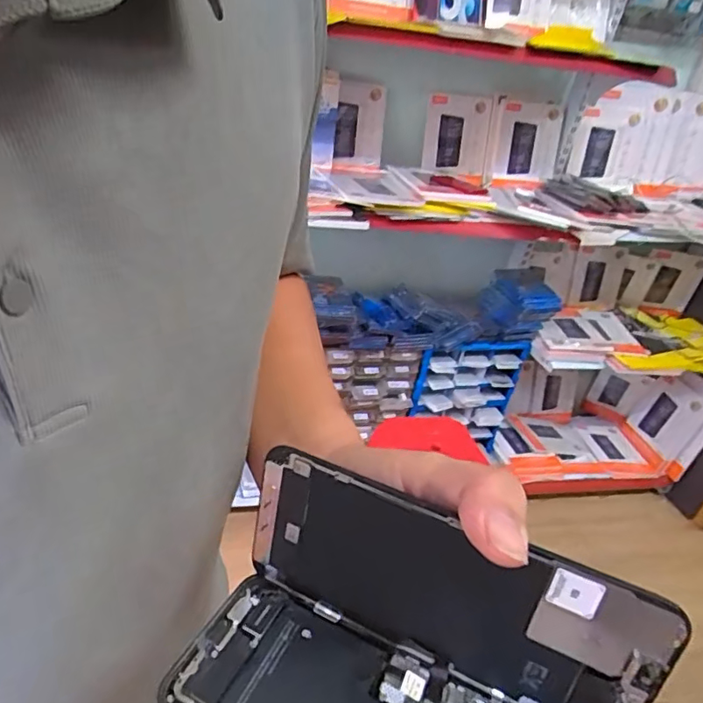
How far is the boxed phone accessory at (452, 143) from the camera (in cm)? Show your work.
Edges: (464, 94), (454, 176)
Actual size ≈ 24.2 cm
Size in the image = √((464 − 454)² + (176 − 94)²) = 83 px
Focal length ≈ 540 px
Distance from the camera = focal length × actual size / size in the image = 540 × 24.2 / 83 = 157.4 cm
